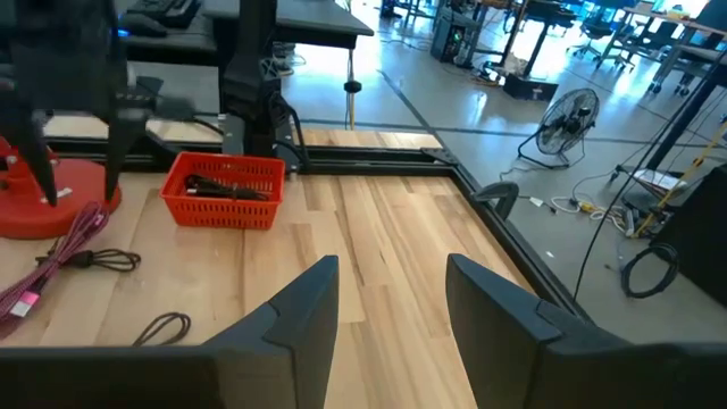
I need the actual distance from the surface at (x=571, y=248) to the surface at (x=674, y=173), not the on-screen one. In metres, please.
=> 1.51
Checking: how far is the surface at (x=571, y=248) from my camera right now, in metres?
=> 2.06
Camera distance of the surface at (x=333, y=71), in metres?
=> 3.84
